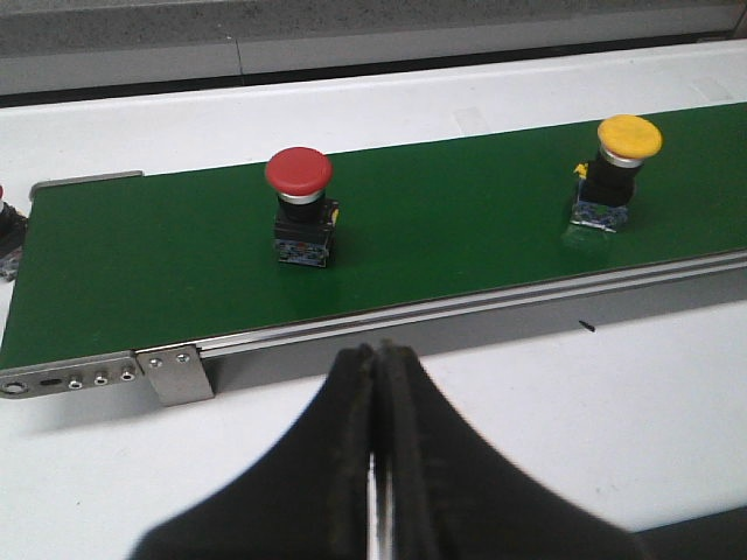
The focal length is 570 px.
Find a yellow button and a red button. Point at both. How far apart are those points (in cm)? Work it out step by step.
Yellow button: at (628, 137), depth ≈ 35.3 cm
Red button: at (299, 172), depth ≈ 32.9 cm
Gap in the image plane ≈ 20.0 cm
Depth gap = 35.3 - 32.9 = 2.4 cm
Distance = √(gap in the image plane² + depth gap²) = √(20.0² + 2.4²) = 20.1 cm
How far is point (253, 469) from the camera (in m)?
0.073
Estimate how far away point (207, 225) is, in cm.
39.6
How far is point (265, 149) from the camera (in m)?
0.550
